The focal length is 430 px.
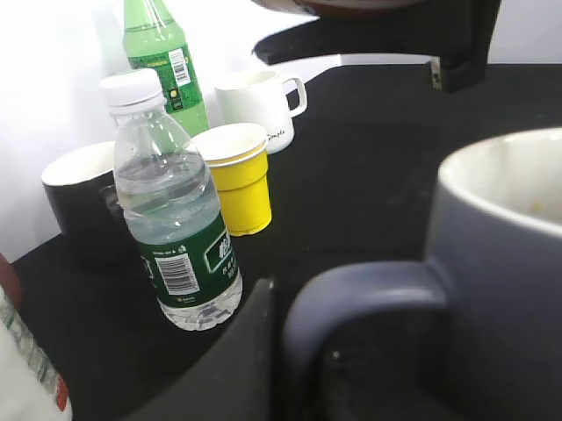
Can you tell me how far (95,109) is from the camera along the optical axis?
0.47m

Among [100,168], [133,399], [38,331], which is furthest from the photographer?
[100,168]

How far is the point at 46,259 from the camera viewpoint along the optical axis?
0.41 metres

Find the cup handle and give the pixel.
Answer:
[359, 303]

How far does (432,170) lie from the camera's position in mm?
433

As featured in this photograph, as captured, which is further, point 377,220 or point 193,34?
point 193,34

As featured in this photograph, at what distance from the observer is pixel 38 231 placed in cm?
43.4

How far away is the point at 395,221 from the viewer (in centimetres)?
36.8

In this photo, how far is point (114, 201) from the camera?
1.106 feet

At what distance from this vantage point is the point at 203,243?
268mm

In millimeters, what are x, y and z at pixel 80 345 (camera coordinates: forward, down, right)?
(300, 103, -138)

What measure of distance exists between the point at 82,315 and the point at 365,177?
28.4 centimetres

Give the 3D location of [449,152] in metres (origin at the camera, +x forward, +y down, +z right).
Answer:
(0.459, -0.046, 0.178)

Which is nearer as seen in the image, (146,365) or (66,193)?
(146,365)

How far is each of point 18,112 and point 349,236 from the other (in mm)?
327

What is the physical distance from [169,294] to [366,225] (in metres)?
0.18

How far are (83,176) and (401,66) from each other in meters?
0.57

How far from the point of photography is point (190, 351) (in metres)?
0.28
